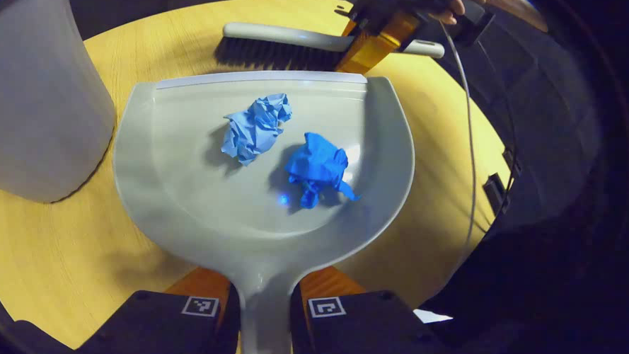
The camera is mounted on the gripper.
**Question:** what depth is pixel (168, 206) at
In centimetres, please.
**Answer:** Estimated at 12.8 cm.

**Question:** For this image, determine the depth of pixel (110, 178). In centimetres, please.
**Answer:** Looks like 14.3 cm.

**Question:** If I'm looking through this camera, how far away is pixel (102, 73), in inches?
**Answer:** Somewhere near 6.8 in.

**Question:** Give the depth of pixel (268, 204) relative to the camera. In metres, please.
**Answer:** The camera is 0.154 m from pixel (268, 204).

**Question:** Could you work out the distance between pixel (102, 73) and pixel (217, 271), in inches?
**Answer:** Around 12.7 in, point to point.

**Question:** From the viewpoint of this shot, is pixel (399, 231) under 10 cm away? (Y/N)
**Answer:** N

